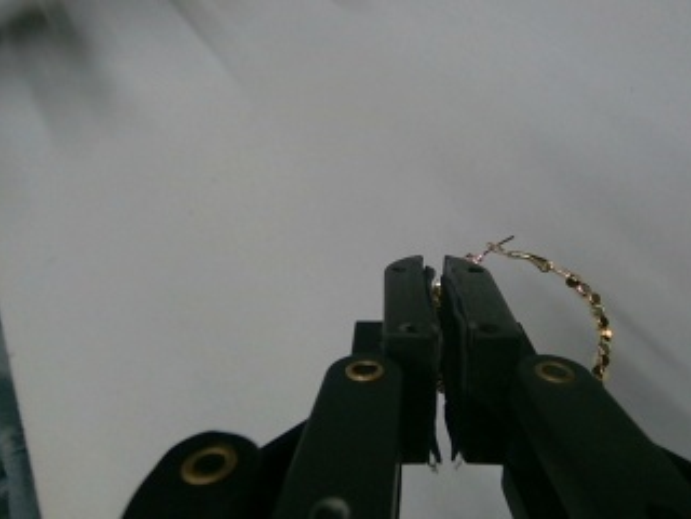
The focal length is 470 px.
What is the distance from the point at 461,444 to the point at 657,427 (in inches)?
3.25

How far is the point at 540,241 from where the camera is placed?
6.15 inches

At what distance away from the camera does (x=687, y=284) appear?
0.438 ft

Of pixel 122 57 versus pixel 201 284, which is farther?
pixel 122 57

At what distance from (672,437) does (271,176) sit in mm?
176

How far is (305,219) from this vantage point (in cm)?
19.7

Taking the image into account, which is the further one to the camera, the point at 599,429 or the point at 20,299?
the point at 20,299

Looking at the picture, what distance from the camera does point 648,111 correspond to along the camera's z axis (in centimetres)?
16.2

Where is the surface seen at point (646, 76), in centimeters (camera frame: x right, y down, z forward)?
(11.4, -6.9, 16.8)

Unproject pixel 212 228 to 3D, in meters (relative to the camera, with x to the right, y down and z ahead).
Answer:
(-0.058, -0.014, 0.213)

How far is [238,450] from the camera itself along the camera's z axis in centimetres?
6.0

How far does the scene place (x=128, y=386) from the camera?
0.192 m

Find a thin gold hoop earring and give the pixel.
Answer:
(603,336)

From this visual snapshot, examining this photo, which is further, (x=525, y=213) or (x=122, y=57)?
(x=122, y=57)

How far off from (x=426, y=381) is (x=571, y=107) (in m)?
0.146

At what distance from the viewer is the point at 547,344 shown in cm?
14.1

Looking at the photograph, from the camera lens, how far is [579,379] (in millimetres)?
66

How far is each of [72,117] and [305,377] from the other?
229 mm
